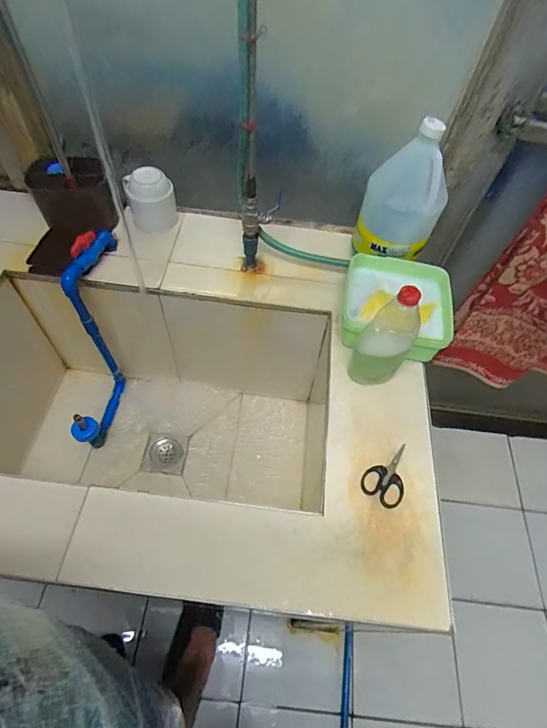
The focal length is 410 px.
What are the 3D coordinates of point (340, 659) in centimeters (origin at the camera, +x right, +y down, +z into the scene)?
(19.7, 87.3, 120.4)

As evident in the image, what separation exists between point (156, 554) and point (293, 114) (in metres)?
0.789

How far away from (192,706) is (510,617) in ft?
3.503

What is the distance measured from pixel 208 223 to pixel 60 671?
0.851 meters

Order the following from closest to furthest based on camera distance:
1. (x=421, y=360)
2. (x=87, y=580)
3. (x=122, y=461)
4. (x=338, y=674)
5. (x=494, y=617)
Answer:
(x=87, y=580), (x=421, y=360), (x=122, y=461), (x=338, y=674), (x=494, y=617)

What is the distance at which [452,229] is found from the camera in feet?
3.053

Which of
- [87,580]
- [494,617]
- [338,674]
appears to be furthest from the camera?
[494,617]

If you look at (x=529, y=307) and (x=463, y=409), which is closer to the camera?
(x=529, y=307)

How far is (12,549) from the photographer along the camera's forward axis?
21.70 inches

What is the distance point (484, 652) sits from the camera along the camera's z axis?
4.311ft

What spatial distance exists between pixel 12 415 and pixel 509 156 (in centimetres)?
143.5

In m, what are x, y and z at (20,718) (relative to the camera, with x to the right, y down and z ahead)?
(-0.179, 0.251, 0.288)

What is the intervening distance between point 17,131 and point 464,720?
6.249 ft

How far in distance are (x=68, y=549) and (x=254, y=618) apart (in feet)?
2.967

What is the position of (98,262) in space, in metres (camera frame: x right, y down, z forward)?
(-0.364, -0.211, 0.849)

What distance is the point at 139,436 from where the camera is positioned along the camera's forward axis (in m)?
1.071

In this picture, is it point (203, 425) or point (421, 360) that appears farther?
point (203, 425)

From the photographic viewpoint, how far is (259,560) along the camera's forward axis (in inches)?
22.76

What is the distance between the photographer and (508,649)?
1.320m

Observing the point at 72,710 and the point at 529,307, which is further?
the point at 529,307

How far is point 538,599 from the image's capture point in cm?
141.0

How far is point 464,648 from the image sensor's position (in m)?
1.314

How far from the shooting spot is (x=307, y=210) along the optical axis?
987 mm
